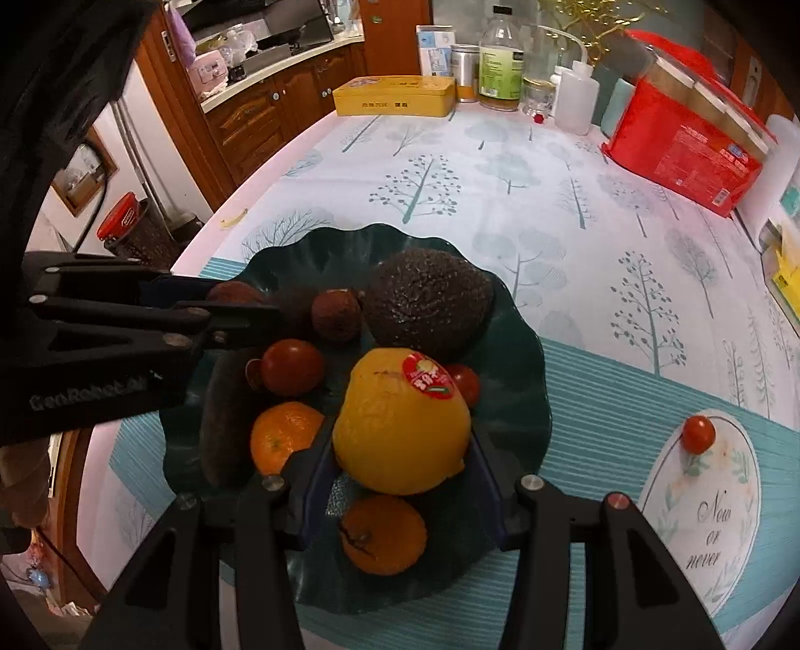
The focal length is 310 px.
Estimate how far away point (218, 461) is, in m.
0.139
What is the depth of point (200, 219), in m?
1.018
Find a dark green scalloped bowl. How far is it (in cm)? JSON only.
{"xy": [329, 258], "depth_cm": 21.0}
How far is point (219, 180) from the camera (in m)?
0.847
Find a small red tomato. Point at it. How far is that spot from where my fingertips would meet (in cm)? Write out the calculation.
Where the fingertips would meet: at (403, 428), depth: about 12.9 cm
Small red tomato: at (465, 378), depth: about 15.4 cm
Forward = object depth - fingertip depth = 15.4 - 12.9 = 2.5 cm
Right of the fingertips: about 3.2 cm
Down from the fingertips: about -1.9 cm
Total distance = sqrt(forward^2 + right^2 + down^2) = sqrt(2.5^2 + 3.2^2 + (-1.9)^2) = 4.5 cm
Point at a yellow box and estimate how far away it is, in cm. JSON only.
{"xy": [404, 93], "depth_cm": 33.6}
